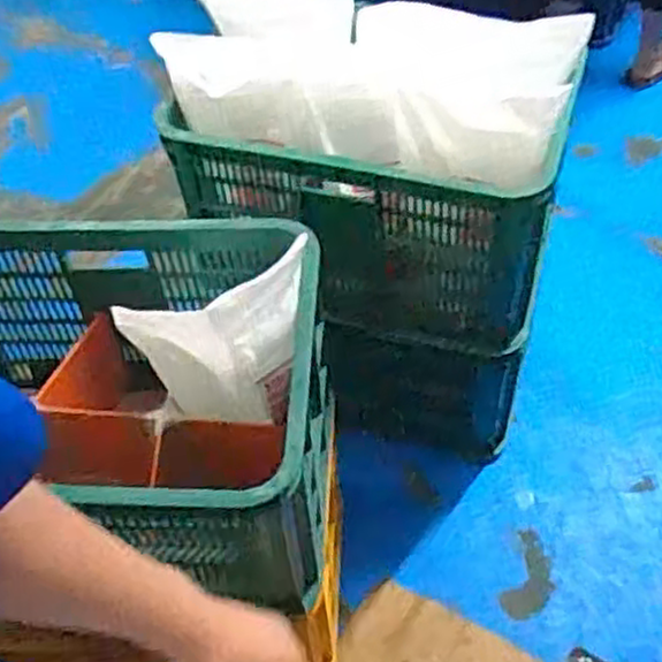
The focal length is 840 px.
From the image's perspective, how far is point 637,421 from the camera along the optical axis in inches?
60.80

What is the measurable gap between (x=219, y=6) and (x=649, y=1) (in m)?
1.348

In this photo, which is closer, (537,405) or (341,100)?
(341,100)

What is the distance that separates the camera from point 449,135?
3.406 feet

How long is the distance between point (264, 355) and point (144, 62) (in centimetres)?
162.2

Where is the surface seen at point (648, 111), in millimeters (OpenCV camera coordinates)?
(781, -540, 2054)

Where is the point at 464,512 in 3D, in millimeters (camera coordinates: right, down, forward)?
(225, 307, 1415)

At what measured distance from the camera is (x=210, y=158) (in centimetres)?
112.3

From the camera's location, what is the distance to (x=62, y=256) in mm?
1041

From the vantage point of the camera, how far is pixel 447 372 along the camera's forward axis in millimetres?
1301

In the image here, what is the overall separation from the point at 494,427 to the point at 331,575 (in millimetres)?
357

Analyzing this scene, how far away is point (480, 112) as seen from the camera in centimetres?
102.2

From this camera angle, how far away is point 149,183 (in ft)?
7.034

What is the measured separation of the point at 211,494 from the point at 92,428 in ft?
0.922

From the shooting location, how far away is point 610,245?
1.863 m

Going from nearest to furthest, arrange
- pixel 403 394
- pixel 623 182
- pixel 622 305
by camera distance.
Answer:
pixel 403 394, pixel 622 305, pixel 623 182

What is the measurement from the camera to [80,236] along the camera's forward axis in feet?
3.343

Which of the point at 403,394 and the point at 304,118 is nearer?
the point at 304,118

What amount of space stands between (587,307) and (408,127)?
871mm

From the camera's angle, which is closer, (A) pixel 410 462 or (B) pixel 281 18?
(B) pixel 281 18

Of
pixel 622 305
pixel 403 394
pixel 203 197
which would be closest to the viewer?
pixel 203 197

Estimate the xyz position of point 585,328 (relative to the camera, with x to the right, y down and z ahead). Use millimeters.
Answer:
(529, -5, 1737)

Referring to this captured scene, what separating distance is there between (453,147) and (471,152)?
0.025 metres
